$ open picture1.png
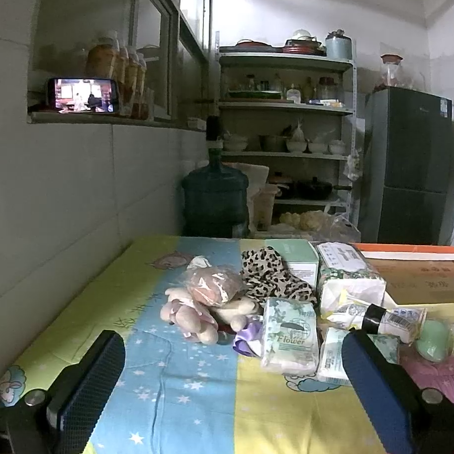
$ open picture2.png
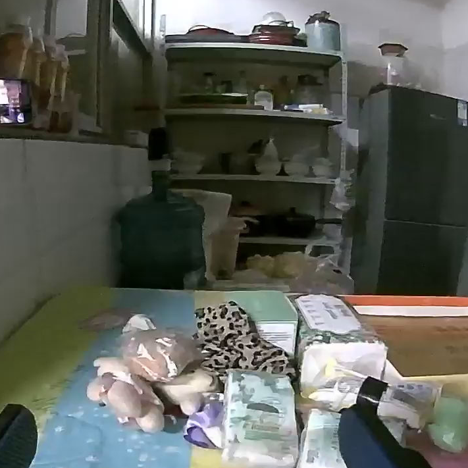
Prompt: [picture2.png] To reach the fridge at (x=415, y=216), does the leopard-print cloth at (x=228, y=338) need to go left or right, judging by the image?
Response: right

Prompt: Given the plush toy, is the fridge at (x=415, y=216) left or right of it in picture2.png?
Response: right

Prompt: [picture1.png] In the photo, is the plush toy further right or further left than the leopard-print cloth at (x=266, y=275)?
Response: left

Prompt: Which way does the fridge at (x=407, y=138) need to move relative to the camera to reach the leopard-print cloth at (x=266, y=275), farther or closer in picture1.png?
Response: closer

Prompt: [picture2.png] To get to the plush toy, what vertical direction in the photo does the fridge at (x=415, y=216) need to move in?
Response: down

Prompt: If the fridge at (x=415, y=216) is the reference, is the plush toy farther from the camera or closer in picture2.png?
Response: closer

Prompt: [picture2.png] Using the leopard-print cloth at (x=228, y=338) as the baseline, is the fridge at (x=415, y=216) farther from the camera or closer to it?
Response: farther

